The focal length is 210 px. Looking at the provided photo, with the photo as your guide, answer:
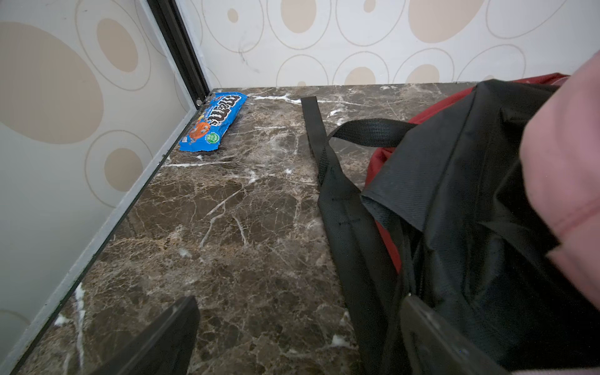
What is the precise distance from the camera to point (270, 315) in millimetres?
161

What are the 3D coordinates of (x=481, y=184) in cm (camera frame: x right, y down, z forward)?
(12.9, -0.2, 14.7)

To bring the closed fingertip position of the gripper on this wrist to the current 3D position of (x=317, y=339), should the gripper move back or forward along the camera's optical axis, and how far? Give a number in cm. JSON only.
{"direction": "forward", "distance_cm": 5.4}

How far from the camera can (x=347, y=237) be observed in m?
0.188

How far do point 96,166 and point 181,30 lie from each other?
0.250m

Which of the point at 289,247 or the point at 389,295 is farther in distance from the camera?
the point at 289,247

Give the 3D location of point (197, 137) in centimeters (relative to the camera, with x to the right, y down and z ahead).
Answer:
(-13.8, -6.2, 28.6)

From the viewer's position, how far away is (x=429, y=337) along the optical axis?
0.074 m

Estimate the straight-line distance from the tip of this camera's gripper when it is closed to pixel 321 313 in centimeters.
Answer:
7.7

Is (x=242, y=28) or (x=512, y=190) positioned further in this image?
(x=242, y=28)

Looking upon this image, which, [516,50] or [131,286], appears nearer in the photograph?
[131,286]

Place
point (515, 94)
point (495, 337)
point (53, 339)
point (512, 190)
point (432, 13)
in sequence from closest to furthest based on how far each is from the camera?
point (495, 337) → point (512, 190) → point (53, 339) → point (515, 94) → point (432, 13)

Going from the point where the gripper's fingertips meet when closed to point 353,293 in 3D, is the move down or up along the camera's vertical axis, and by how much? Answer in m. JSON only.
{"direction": "down", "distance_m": 0.027}

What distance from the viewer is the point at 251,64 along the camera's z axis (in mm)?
402

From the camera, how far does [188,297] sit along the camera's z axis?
90 millimetres

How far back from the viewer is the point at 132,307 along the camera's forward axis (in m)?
0.173

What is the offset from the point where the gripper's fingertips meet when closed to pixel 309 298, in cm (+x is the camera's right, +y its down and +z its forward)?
(0.9, 3.2, 7.1)

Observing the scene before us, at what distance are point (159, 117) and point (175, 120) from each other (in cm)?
3.6

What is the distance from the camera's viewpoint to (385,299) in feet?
0.510

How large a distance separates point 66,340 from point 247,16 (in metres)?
0.433

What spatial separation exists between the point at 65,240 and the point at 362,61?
487mm

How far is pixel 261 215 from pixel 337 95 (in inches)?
9.56

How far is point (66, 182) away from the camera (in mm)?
233

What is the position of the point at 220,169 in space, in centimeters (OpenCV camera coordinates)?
(-9.8, -2.0, 26.6)

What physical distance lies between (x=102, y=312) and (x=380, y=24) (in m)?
0.489

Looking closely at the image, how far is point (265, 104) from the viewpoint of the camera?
357 millimetres

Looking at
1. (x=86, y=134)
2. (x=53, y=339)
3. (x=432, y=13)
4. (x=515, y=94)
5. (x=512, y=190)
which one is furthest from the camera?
(x=432, y=13)
